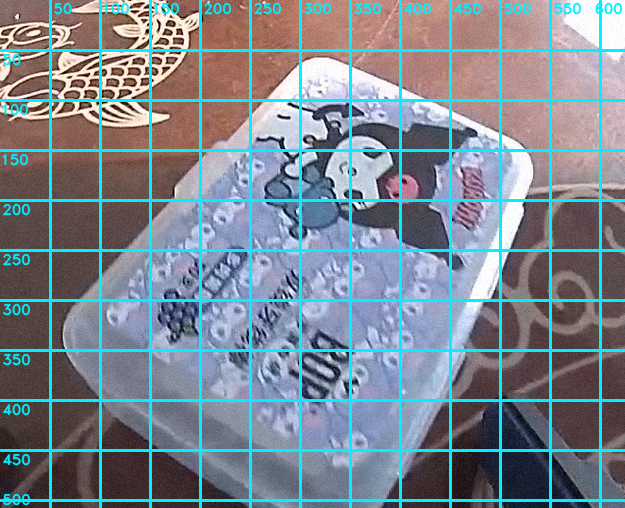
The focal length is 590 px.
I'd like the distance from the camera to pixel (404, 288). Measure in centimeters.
10.3
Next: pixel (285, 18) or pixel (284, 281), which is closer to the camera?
pixel (284, 281)
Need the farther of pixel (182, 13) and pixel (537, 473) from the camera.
pixel (182, 13)
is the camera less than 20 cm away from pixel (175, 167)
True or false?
true
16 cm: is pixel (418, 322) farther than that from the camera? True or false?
false
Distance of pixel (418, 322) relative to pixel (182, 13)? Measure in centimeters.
15.6
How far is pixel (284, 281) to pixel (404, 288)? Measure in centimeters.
2.2
